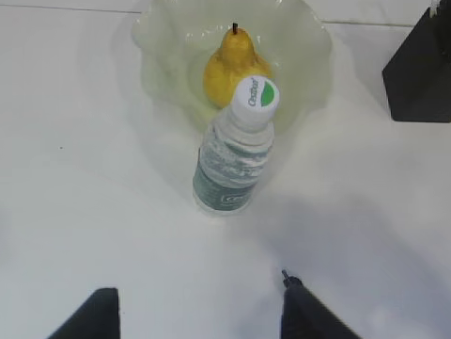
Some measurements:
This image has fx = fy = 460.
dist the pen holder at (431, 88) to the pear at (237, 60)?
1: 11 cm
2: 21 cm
2
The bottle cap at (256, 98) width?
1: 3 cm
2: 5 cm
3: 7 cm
1
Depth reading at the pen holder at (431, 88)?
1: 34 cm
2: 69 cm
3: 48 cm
3
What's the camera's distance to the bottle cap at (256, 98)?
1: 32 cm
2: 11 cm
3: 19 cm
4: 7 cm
1
